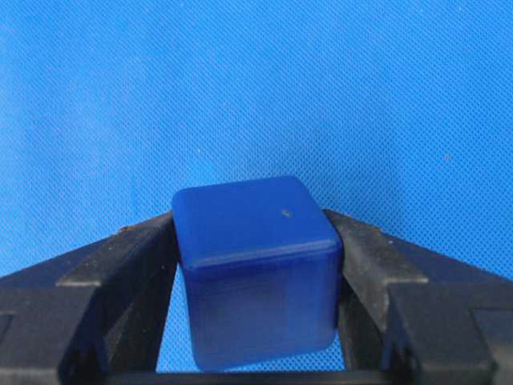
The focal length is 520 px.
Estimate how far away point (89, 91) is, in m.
0.219
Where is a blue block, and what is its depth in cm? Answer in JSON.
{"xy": [256, 272], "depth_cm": 11.7}
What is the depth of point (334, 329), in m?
0.132
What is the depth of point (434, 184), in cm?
20.1
